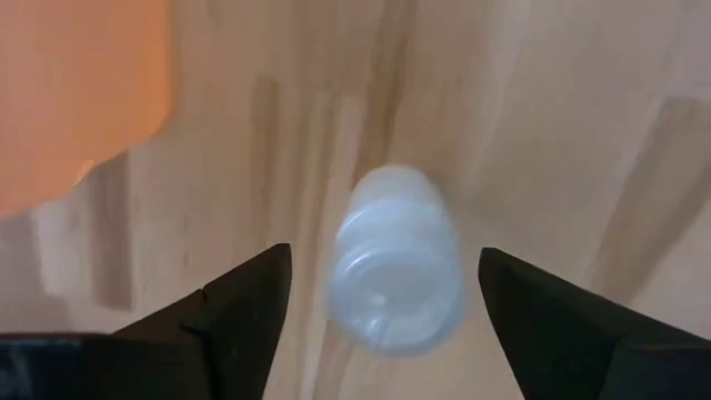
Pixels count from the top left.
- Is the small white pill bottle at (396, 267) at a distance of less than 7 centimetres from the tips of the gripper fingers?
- Yes.
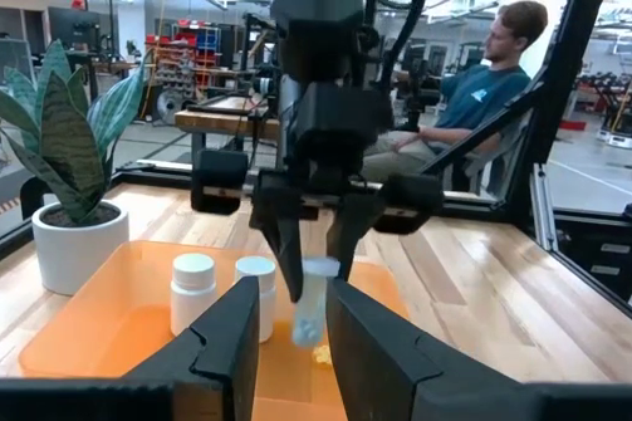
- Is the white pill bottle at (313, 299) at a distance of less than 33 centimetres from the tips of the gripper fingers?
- Yes.
